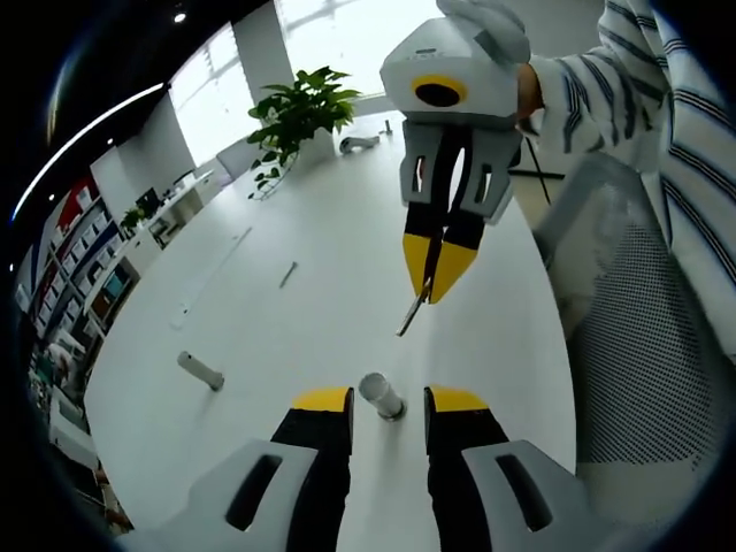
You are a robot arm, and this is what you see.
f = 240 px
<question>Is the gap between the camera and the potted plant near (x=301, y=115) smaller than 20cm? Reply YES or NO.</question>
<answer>NO</answer>
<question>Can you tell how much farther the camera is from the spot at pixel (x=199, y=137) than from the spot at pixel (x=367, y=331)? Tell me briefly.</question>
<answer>By about 212.0cm.</answer>
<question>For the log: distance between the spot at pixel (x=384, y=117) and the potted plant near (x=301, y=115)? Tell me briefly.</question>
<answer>roughly 90.2cm</answer>
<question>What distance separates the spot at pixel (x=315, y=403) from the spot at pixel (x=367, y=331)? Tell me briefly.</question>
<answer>Around 17.0cm, point to point.</answer>
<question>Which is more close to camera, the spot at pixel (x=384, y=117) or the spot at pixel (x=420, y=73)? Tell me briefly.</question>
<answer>The spot at pixel (x=420, y=73), I think.</answer>
